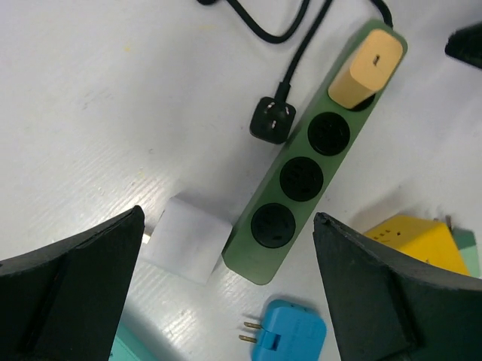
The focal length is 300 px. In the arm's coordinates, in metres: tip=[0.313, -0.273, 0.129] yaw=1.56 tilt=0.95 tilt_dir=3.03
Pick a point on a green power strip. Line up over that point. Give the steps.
Green power strip: pixel (266, 229)
Spot straight below the gripper: (216, 209)
Offset right in the picture ≈ 0.039 m
Offset up in the picture ≈ -0.015 m
Picture right, in the arm's axes = (cos(yaw), sin(yaw)) = (cos(1.56), sin(1.56)) = (0.011, 1.000)
Picture up, in the arm's axes = (-sin(yaw), cos(yaw)) = (-1.000, 0.011)
Move = offset right · picture right + offset up · picture up = 0.039 · (0.011, 1.000) + (-0.015) · (-1.000, 0.011) = (0.015, 0.039) m
Target = tip + move = (0.313, -0.273) + (0.015, 0.039) = (0.328, -0.234) m
Distance to move = √(0.015² + 0.039²) = 0.042 m
Already lined up (within 0.02 m)? 0.042 ≥ 0.02, so no
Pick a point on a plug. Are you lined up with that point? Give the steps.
Plug: pixel (291, 331)
Spot straight below the gripper: (216, 209)
Offset right in the picture ≈ 0.067 m
Offset up in the picture ≈ -0.104 m
Picture right, in the arm's axes = (cos(yaw), sin(yaw)) = (cos(1.56), sin(1.56)) = (0.011, 1.000)
Picture up, in the arm's axes = (-sin(yaw), cos(yaw)) = (-1.000, 0.011)
Move = offset right · picture right + offset up · picture up = 0.067 · (0.011, 1.000) + (-0.104) · (-1.000, 0.011) = (0.105, 0.066) m
Target = tip + move = (0.313, -0.273) + (0.105, 0.066) = (0.418, -0.207) m
Distance to move = √(0.105² + 0.066²) = 0.124 m
Lined up (within 0.02 m)? 0.124 ≥ 0.02, so no
